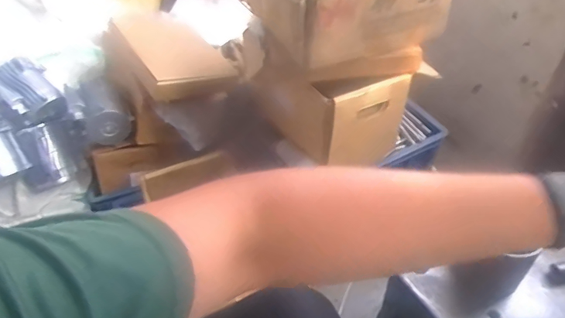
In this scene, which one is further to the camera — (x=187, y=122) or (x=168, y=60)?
(x=168, y=60)

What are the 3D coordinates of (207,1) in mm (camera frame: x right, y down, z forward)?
(-245, -517, 1508)

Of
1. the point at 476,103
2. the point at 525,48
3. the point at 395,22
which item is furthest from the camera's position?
the point at 476,103

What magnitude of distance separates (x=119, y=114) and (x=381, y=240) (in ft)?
2.276

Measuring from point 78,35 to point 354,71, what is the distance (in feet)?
2.452

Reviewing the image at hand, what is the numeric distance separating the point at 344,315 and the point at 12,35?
3.217ft

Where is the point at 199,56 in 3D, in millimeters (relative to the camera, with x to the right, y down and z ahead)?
(-212, -260, 1172)

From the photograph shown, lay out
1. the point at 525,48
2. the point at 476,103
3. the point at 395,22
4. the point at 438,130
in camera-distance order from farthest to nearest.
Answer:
the point at 476,103
the point at 525,48
the point at 438,130
the point at 395,22

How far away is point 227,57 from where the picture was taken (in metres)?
1.255

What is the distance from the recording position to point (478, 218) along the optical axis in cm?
35.6

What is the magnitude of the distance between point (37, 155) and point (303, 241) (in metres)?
0.755

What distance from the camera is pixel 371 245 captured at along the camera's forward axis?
370mm

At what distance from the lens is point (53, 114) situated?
0.948 metres

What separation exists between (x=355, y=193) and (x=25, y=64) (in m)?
0.841

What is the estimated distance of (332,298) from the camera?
1.004 m

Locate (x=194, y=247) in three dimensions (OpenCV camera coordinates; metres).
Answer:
(-0.061, 0.062, 0.318)

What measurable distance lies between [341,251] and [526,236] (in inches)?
5.62

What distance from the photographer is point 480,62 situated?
1.250m

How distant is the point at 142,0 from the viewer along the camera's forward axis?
4.936ft

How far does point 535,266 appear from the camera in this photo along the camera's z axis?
0.591 m

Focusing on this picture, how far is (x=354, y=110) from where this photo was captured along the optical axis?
797mm

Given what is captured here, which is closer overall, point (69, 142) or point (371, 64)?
point (371, 64)

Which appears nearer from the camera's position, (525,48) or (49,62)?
(49,62)
